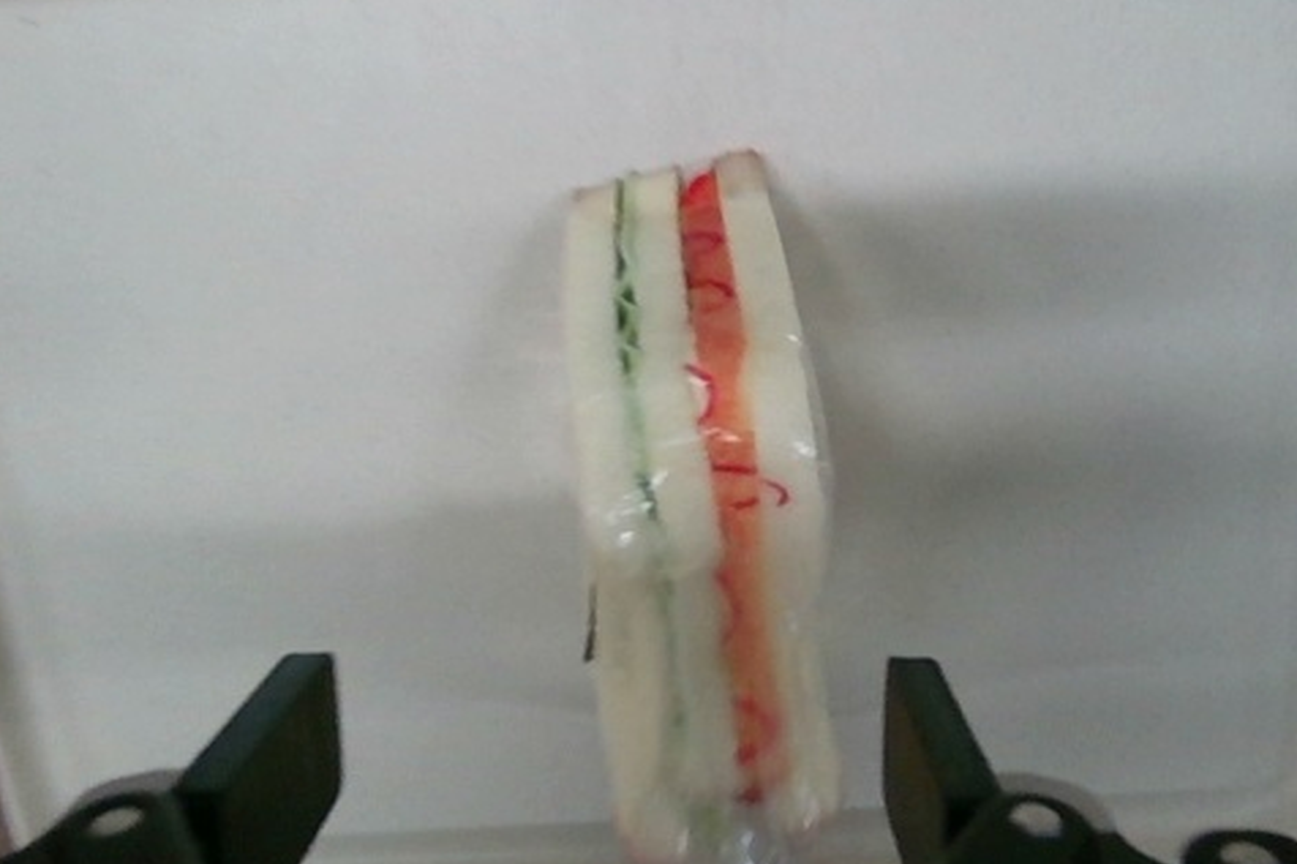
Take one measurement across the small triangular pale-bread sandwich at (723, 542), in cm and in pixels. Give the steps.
Real size: about 4.2 cm
Opposite edges: (586, 555), (825, 534)
Apparent size = sqrt((825 - 586)^2 + (555 - 534)^2) = 240 px
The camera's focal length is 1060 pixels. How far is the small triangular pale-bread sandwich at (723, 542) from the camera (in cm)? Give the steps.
Distance from the camera = focal length * real size / apparent size = 1060 * 4.2 / 240 = 18.6 cm
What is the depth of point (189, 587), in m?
0.287
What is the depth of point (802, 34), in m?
0.245
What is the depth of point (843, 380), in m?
0.268
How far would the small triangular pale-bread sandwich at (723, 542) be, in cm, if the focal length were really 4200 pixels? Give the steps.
Distance from the camera = focal length * real size / apparent size = 4200 * 4.2 / 240 = 73.5 cm
